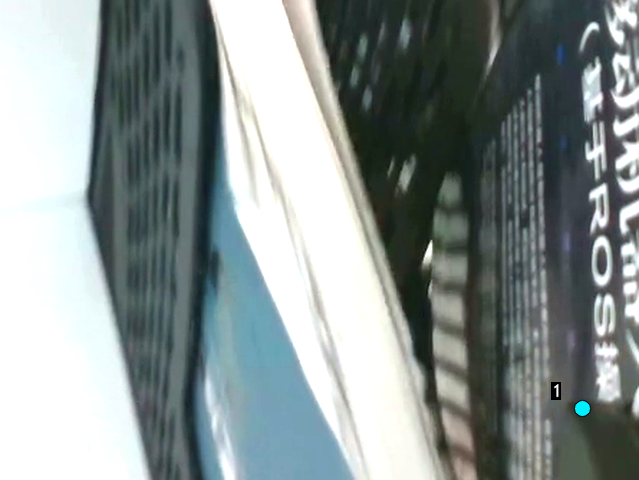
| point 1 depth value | 106 mm. |
